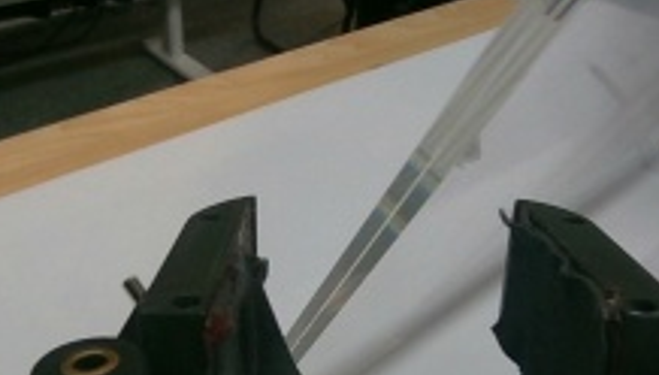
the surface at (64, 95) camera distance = 178.8 centimeters.
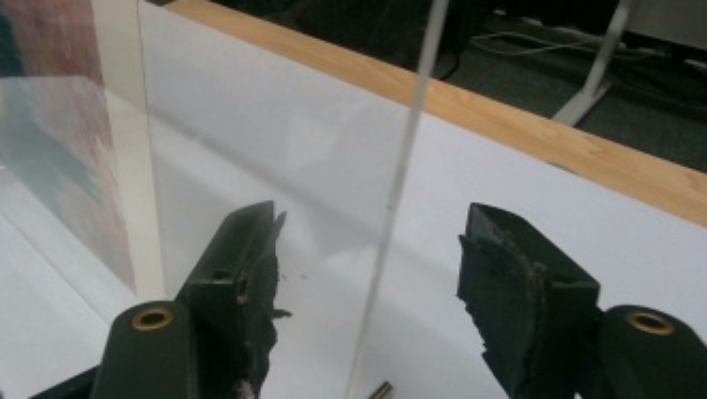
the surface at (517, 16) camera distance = 215.4 centimeters.
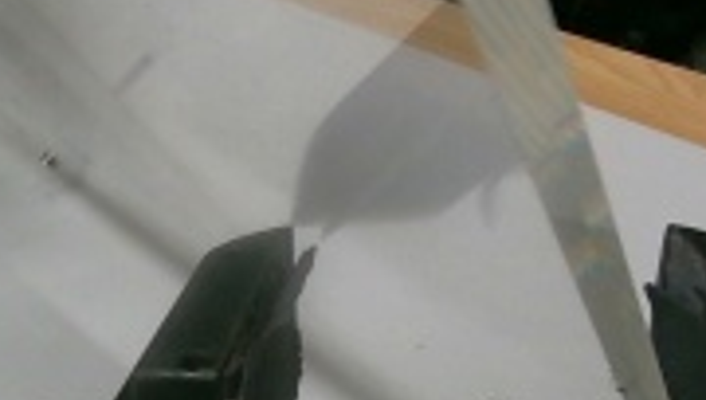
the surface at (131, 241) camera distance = 34.8 centimeters.
